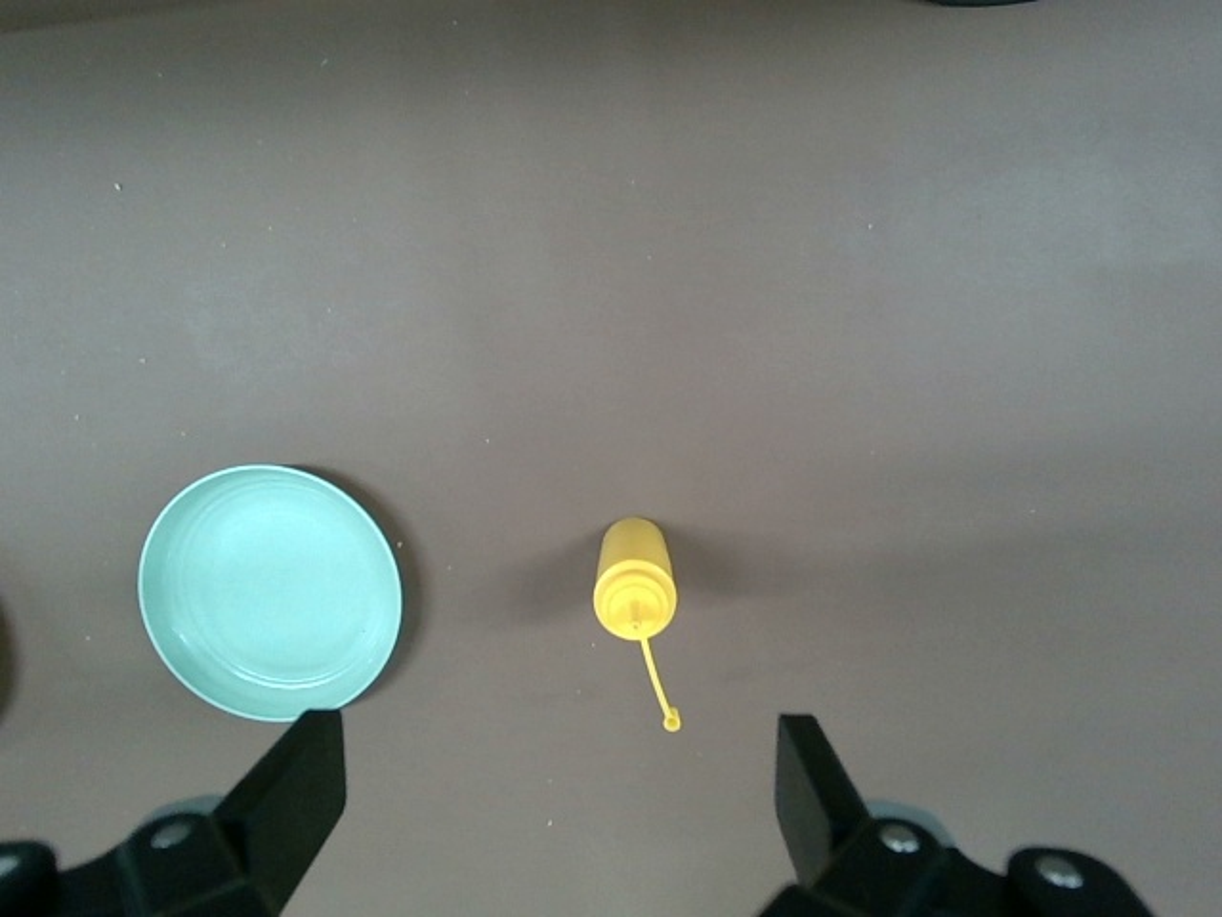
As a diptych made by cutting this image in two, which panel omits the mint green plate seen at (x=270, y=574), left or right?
Right.
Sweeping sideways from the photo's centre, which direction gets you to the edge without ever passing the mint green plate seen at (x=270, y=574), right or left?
Right.
